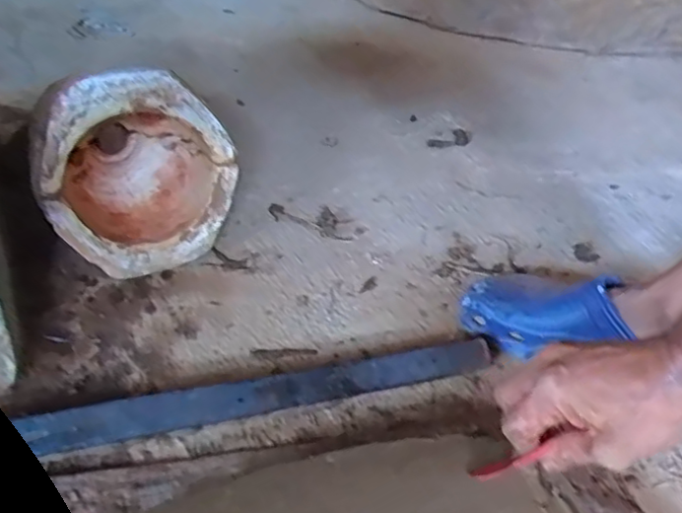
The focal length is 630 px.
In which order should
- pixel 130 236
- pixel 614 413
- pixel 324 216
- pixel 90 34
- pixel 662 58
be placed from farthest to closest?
1. pixel 662 58
2. pixel 90 34
3. pixel 324 216
4. pixel 130 236
5. pixel 614 413

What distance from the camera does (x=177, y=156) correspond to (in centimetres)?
77.6

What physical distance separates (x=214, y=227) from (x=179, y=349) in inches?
5.93

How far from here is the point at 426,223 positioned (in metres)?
0.827

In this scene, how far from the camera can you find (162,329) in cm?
62.8

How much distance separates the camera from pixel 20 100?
40.77 inches

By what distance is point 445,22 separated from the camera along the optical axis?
163.4 centimetres

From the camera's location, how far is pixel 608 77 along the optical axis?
1482 mm

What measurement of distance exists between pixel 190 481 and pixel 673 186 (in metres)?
0.864

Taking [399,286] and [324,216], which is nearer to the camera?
[399,286]

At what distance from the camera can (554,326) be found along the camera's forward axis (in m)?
0.606

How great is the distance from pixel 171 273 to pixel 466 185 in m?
0.445

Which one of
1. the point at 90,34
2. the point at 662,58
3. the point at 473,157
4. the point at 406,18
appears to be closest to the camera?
the point at 473,157

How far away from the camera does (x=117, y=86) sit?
23.41 inches

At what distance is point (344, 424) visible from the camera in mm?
553

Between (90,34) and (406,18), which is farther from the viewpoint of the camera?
(406,18)

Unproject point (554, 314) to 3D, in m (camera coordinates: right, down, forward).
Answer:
(0.206, 0.056, 0.606)

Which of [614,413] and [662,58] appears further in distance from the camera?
[662,58]

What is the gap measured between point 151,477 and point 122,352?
14.6cm

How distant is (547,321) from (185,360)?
0.349 meters

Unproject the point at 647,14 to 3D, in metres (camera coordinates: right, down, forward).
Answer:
(0.735, -0.579, 1.503)

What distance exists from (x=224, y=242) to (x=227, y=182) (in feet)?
0.331

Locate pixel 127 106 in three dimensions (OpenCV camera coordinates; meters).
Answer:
(-0.210, -0.148, 0.617)
